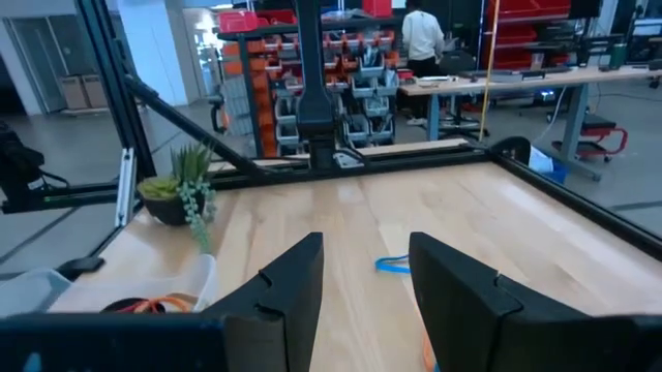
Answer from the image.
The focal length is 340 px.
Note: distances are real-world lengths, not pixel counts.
Operator: I want to know how far the spot at (6, 168) is from the spot at (209, 66). No need to be exact.
Robot: Close to 16 feet.
Operator: What's the distance from my viewpoint to the spot at (209, 66)? No need to be exact.
Robot: I'd estimate 16 feet.
Operator: Which lies at a shorter distance from the camera: the spot at (643, 146) or the spot at (529, 36)?
Robot: The spot at (643, 146), it seems.
Operator: Which lies at the greater depth: the spot at (6, 168) or the spot at (400, 344)?
Robot: My answer is the spot at (6, 168).
Operator: is the spot at (580, 55) closer than 20 feet to the camera
Write 1 for yes and 0 for no.
Robot: 1
Operator: What distance separates the spot at (580, 55) from the spot at (70, 293)? No need to be exact.
Robot: Around 11 feet, point to point.
